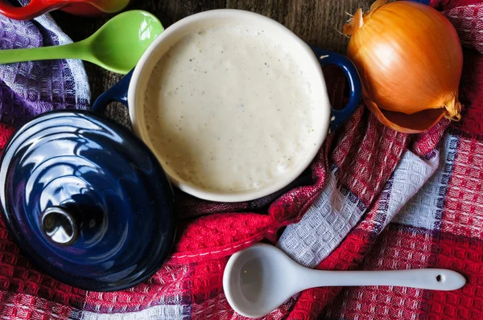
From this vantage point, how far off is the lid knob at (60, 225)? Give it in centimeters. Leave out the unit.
38.6
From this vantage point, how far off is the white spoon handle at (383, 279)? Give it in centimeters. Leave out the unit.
45.9
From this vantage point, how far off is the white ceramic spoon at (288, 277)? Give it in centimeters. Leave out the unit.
45.7
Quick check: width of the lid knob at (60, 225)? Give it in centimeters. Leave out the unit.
2.2
